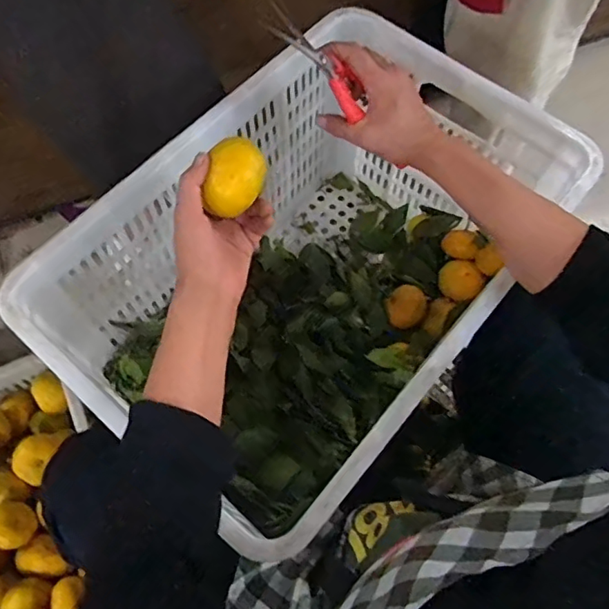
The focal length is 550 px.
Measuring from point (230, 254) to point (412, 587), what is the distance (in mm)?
278

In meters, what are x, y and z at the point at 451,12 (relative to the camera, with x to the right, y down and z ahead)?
(0.225, -0.446, 0.844)

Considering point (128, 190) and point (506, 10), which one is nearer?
point (128, 190)

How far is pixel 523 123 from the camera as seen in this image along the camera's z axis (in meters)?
0.591

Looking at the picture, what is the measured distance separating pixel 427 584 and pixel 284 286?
507 mm

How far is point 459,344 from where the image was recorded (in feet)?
1.556

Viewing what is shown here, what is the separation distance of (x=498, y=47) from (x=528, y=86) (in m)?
0.077

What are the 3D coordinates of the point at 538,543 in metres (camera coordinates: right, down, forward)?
(0.130, 0.133, 0.308)

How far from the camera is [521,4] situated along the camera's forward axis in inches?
29.26

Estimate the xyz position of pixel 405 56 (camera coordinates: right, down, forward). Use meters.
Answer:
(0.113, -0.277, 0.620)

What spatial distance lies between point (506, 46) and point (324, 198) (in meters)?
0.341

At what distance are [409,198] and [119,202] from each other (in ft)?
1.403

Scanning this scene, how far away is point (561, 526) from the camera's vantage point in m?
0.311

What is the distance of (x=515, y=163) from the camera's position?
626 millimetres

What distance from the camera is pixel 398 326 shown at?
73.6cm

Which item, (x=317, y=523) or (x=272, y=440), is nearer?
(x=317, y=523)

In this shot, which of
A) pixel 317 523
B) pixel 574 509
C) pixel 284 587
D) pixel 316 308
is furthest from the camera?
pixel 316 308

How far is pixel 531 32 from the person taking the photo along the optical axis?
775 millimetres

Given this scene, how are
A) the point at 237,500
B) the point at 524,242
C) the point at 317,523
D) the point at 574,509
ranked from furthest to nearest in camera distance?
the point at 237,500, the point at 524,242, the point at 317,523, the point at 574,509

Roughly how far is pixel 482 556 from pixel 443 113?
495 millimetres

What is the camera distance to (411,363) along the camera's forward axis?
2.262 ft

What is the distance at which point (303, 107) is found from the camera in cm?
67.7
